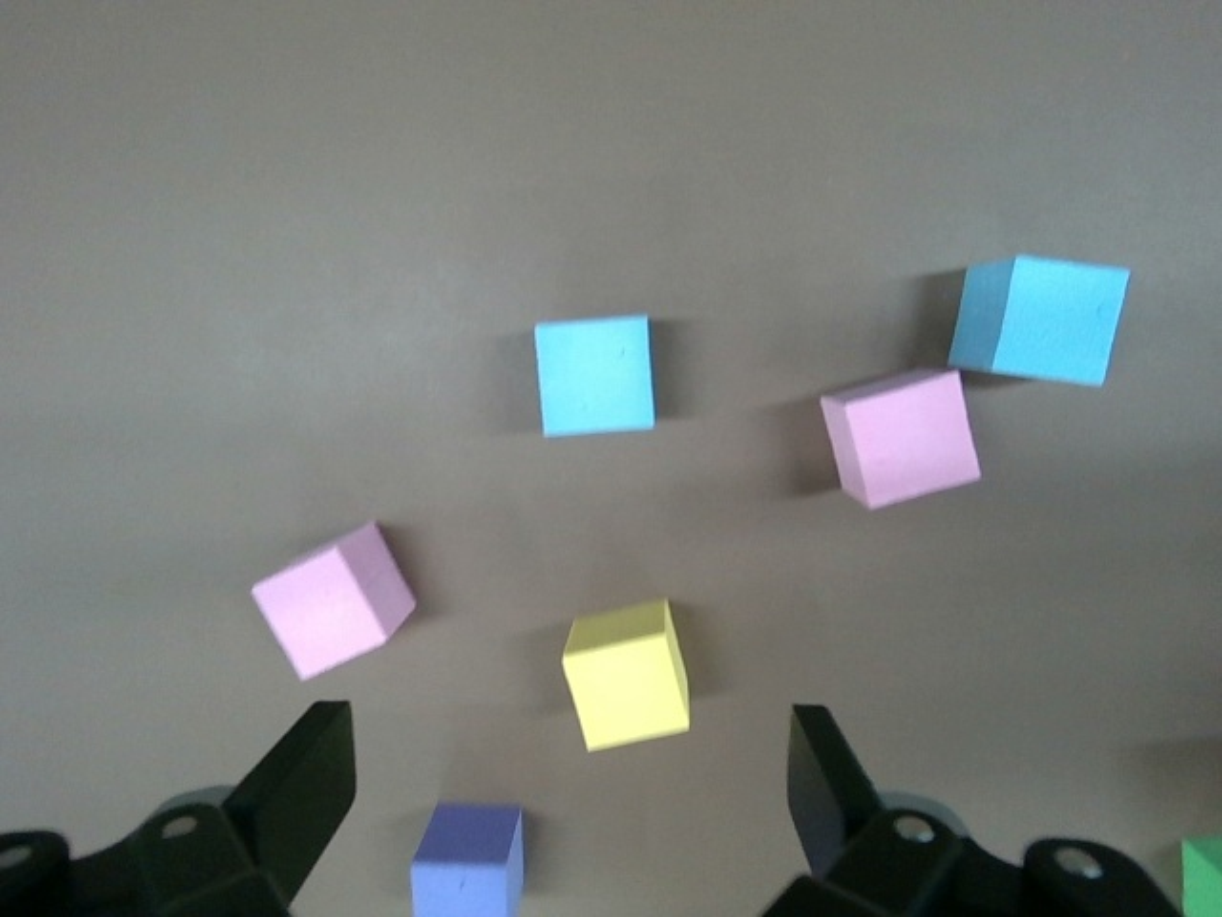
**If the pink block near (337, 602) were moved slightly leftward in the frame, would it get farther from the light blue block near (596, 377) in the image?**
Yes

**Sweeping your gaze from the left side of the picture, which of the pink block near (337, 602) or the yellow block near (625, 673) would you notice earlier?**
The pink block

